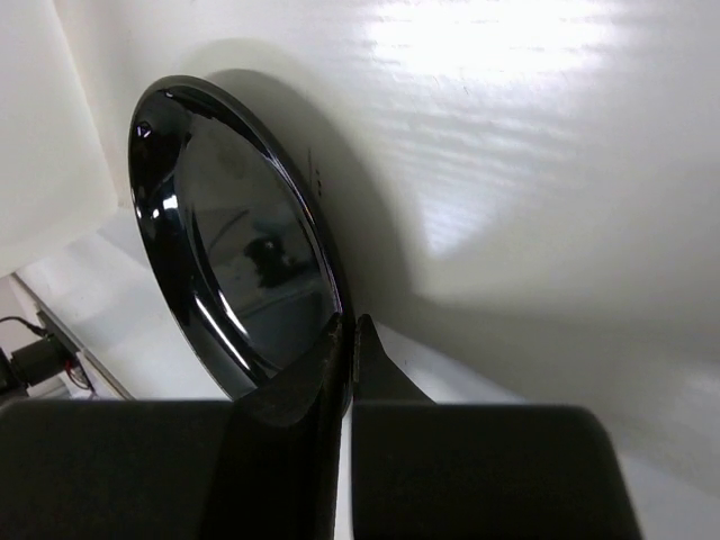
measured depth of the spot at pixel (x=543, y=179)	9.4 centimeters.
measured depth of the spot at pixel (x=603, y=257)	9.2 centimeters.
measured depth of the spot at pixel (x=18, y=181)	21.9 centimeters.
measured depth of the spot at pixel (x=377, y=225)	13.3 centimeters.
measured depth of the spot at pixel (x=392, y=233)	13.0 centimeters.
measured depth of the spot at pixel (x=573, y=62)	8.1 centimeters.
